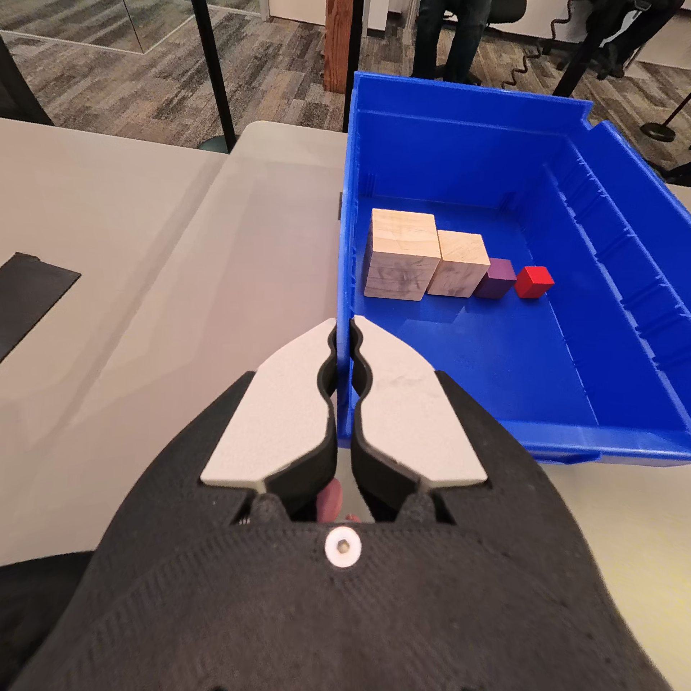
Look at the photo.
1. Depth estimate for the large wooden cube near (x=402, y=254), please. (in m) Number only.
0.211
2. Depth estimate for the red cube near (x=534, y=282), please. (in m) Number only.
0.247
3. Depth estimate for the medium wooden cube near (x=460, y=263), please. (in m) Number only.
0.226
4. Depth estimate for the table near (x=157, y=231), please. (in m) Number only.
0.334
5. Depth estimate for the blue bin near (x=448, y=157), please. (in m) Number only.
0.295
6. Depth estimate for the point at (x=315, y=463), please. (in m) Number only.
0.068
